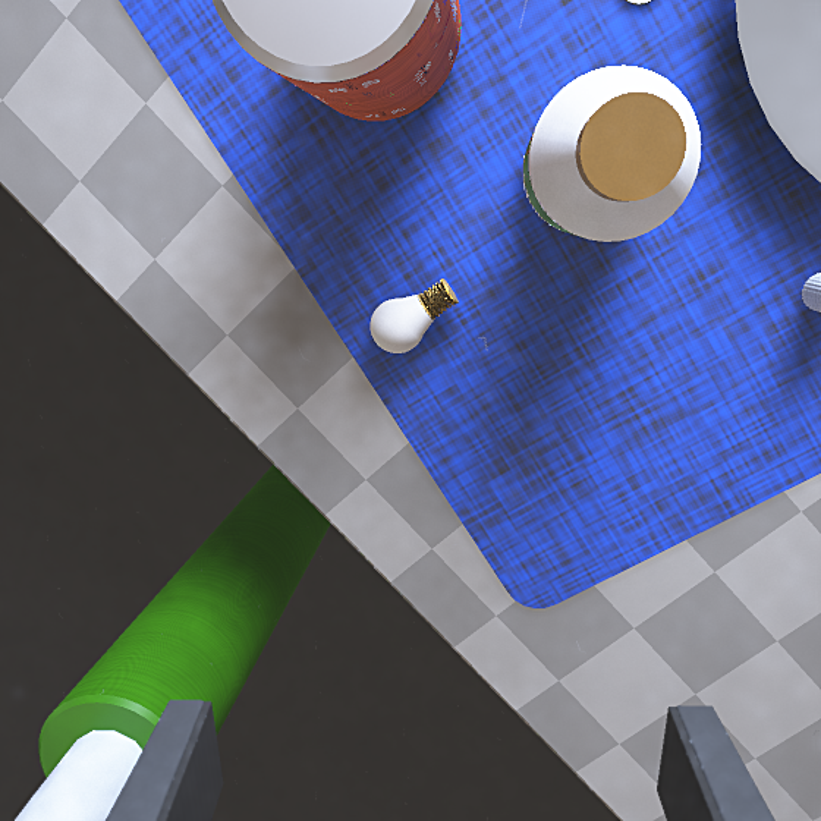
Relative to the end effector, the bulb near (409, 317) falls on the left.
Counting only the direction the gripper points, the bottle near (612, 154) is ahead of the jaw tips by 13.0 cm.
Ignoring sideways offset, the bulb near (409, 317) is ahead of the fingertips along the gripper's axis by 22.4 cm.
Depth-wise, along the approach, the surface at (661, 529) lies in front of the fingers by 22.4 cm.
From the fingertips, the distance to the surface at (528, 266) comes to 25.1 cm.
